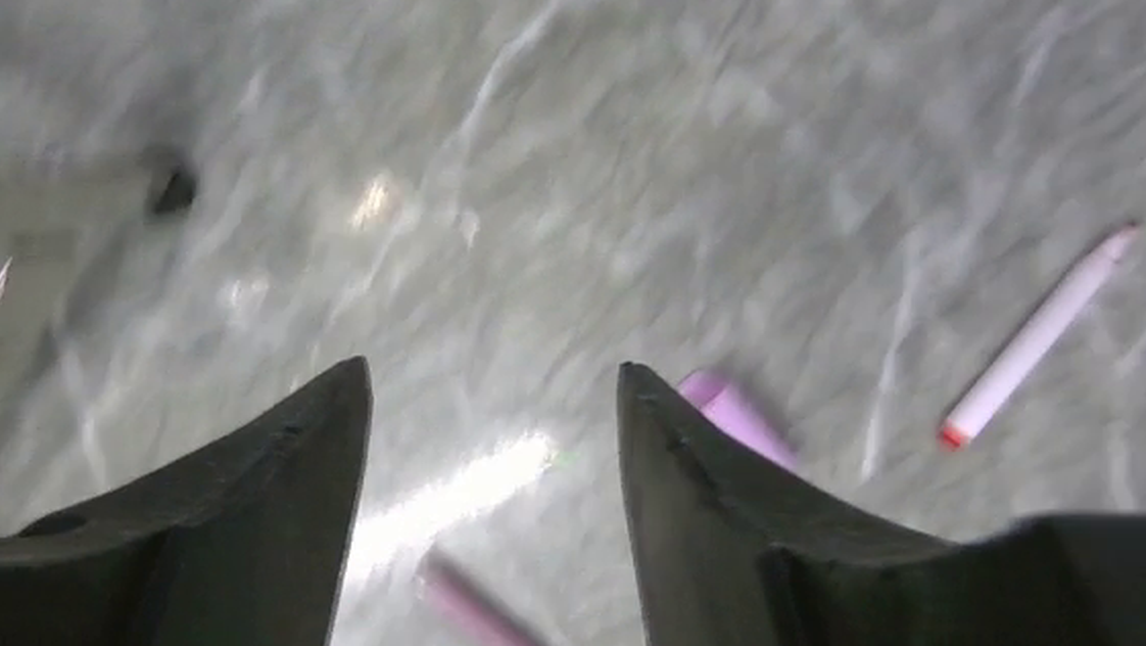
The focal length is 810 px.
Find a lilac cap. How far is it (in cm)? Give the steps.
Position in the image: (732, 411)
Edge pixels: (689, 377), (796, 456)
Size in pixels = √((796 - 689)² + (456 - 377)²) = 133 px
Physical size ≈ 4.5 cm
Distance = focal length · physical size / size in pixels = 810 · 4.5 / 133 = 27.4 cm
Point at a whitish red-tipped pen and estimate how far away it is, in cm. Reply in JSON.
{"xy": [1034, 340], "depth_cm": 25.1}
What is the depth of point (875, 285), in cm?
25.5
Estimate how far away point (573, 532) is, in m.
0.28
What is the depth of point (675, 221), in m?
0.26
